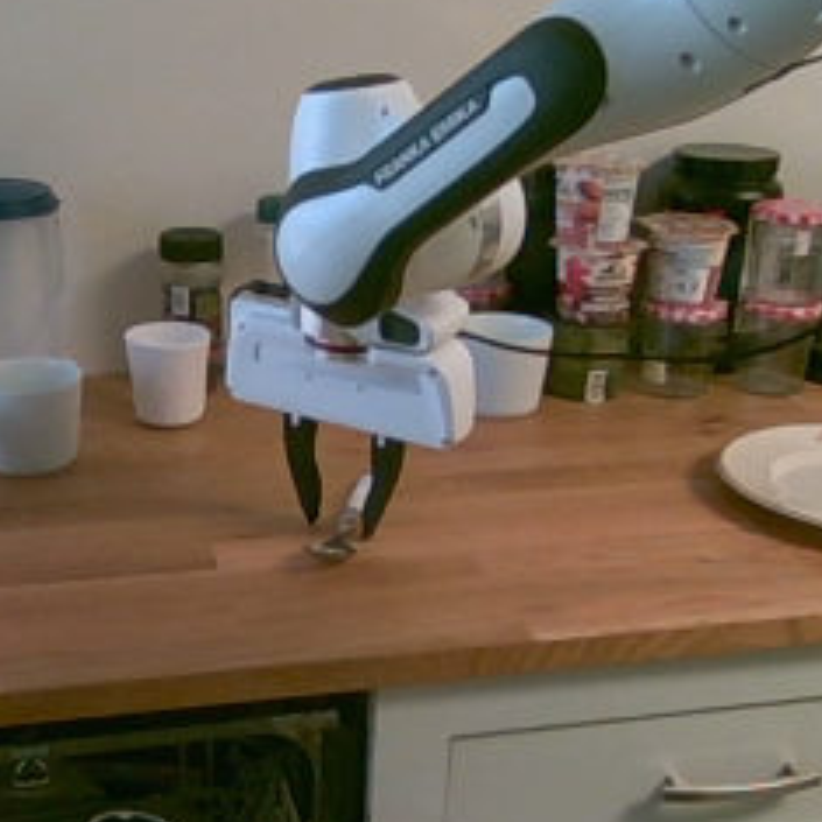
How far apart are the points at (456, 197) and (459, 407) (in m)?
0.246
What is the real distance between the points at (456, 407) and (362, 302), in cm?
17.5
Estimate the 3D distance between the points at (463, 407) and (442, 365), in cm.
4.3
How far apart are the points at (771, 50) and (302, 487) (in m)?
0.515
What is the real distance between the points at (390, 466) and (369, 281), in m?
0.242
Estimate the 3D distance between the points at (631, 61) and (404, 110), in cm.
22.7
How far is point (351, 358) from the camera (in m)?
1.032
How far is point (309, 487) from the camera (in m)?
1.121
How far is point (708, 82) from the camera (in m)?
0.719
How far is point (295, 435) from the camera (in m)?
1.098
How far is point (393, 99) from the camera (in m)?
0.924
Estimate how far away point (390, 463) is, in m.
1.058
